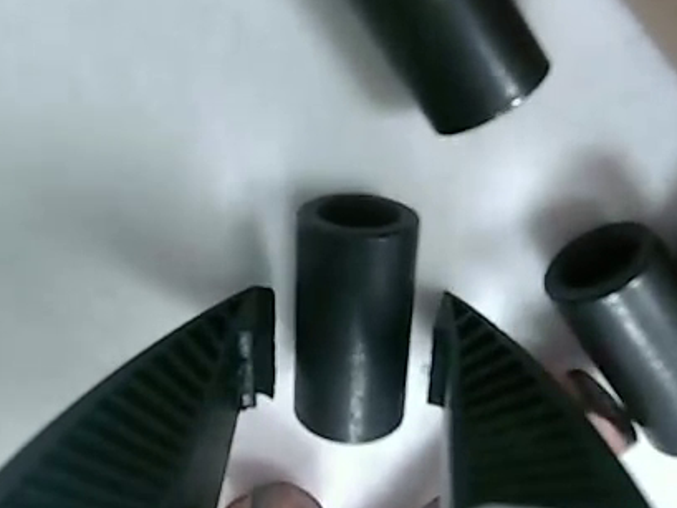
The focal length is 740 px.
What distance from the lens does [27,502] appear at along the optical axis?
0.291ft

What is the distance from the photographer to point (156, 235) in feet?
0.379

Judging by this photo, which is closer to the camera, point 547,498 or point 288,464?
point 547,498

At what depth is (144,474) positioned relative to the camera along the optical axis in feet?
0.304

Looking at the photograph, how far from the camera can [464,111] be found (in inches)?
3.75

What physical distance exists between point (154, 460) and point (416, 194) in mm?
54

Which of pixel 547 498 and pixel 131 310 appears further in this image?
pixel 131 310

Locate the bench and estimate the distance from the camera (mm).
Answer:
(27, 60), 103 mm

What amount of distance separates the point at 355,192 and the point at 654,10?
48mm

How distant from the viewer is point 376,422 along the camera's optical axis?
4.65 inches

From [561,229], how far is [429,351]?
31 mm

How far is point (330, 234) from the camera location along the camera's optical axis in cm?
10.6

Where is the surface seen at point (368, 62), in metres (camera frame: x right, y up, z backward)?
(0.004, 0.028, -0.107)

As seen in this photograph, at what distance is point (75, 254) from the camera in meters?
0.117

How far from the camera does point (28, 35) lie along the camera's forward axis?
101 mm

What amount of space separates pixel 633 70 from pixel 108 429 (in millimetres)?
89

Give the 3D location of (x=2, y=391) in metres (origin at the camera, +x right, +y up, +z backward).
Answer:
(-0.057, -0.023, -0.128)
